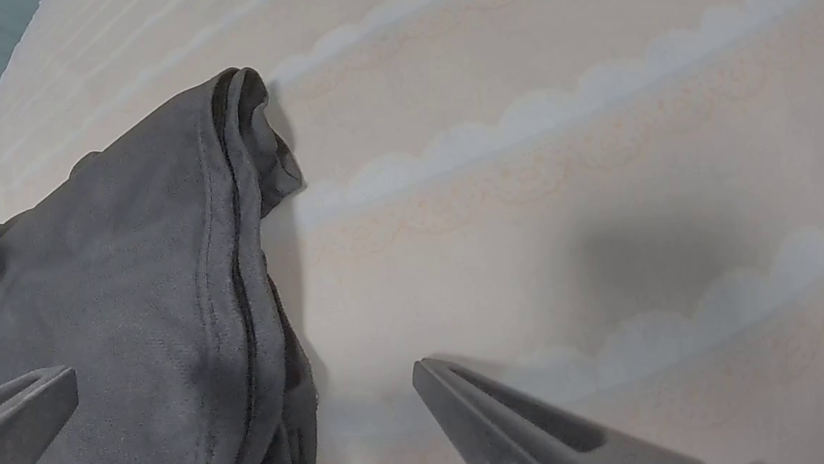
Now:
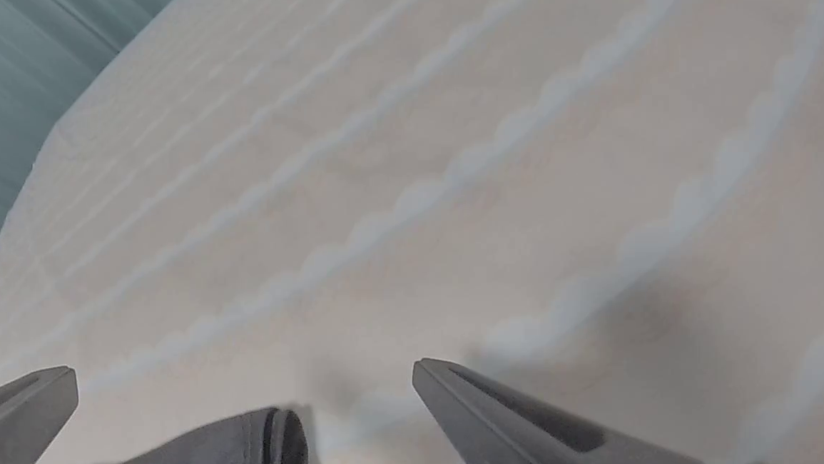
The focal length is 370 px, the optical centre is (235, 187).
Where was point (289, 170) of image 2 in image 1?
out of view
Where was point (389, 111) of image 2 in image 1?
out of view
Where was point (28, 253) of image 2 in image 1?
[40, 61]
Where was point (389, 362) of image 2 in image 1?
[346, 6]
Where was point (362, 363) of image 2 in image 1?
[326, 12]
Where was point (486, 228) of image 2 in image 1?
out of view
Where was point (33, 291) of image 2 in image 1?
[45, 82]
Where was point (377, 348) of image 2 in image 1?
[338, 0]
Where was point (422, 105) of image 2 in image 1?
out of view
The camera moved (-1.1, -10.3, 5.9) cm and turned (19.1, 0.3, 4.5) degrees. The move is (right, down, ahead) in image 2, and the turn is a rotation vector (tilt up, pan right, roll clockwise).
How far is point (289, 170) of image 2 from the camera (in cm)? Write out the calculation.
Match in image 1: out of view, so can't triangulate
Estimated depth ≈ 23.9 cm
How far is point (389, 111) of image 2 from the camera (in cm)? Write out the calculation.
Match in image 1: out of view, so can't triangulate
Estimated depth ≈ 20.4 cm
